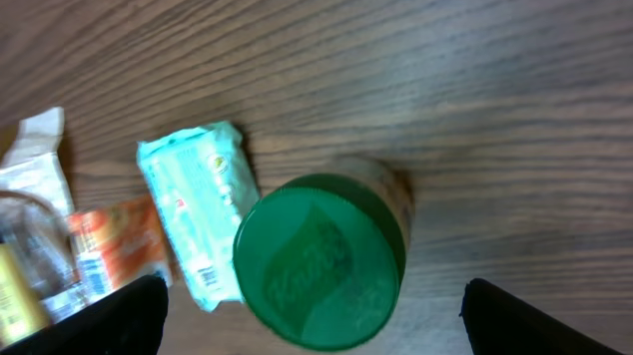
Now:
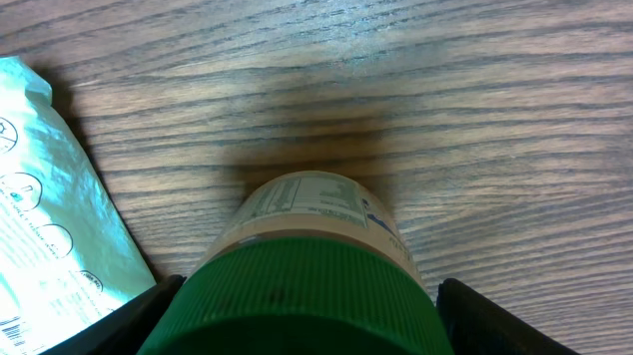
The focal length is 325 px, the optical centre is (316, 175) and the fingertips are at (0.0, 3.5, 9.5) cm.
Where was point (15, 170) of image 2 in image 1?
[225, 182]
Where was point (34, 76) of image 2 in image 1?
[235, 131]
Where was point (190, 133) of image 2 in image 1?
[312, 165]
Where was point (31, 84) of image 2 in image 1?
[234, 136]
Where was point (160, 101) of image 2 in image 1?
[296, 145]
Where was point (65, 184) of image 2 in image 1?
[243, 192]
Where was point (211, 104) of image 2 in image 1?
[327, 148]
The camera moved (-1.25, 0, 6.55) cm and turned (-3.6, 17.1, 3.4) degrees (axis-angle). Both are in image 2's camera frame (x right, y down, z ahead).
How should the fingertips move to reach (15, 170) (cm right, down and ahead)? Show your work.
Match in image 1: (225, 182)
Lens distortion: small
Without the rotation = (225, 182) rotated by (3.6, -17.1, -3.4) degrees = (107, 170)
Shift in x = 107 - 15 = 92 px
Pixels from centre = 107 - 316 = -209 px
Depth = (focal length * move right - pixels from centre * move ahead) / shift = (325 * (-1.25) - (-209) * 6.55) / 92 = (-406.25 - (-1368.95)) / 92 = 962.7 / 92 = 10.5 cm
Right of the camera ~ -9.9 cm
Down from the camera ~ -0.2 cm
Offset = (right, down, depth) - fingertips = (-9.9, -0.2, 10.5) - (0.0, 3.5, 9.5) = (-9.9, -3.7, 1.0) cm
If I closed now, would that point be between the fingertips? no
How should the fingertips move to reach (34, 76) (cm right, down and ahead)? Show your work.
Match in image 1: (235, 131)
Lens distortion: small
Without the rotation = (235, 131) rotated by (3.6, -17.1, -3.4) degrees = (115, 111)
Shift in x = 115 - 34 = 81 px
Pixels from centre = 115 - 316 = -201 px
Depth = (focal length * move right - pixels from centre * move ahead) / shift = (325 * (-1.25) - (-201) * 6.55) / 81 = (-406.25 - (-1316.55)) / 81 = 910.3 / 81 = 11.2 cm
Right of the camera = (x - centre x) * depth / focal length = (34 - 316) * 11.2 / 325 = -9.7 cm
Down from the camera = (y - centre y) * depth / focal length = (76 - 175) * 11.2 / 325 = -3.4 cm
Offset = (right, down, depth) - fingertips = (-9.7, -3.4, 11.2) - (0.0, 3.5, 9.5) = (-9.7, -6.9, 1.7) cm
If I closed now, would that point be between the fingertips? no
